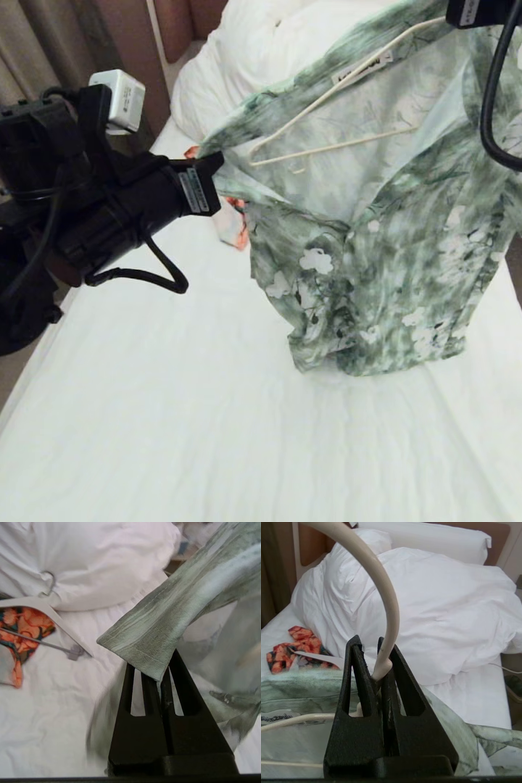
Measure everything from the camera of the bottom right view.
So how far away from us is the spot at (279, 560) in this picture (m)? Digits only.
1.826

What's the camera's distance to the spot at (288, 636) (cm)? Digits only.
109.4

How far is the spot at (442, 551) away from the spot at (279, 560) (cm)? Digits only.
132.9

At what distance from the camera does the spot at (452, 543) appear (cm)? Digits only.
128.8

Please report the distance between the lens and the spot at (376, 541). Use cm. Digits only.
104.6

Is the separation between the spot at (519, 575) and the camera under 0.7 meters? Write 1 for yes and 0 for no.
0

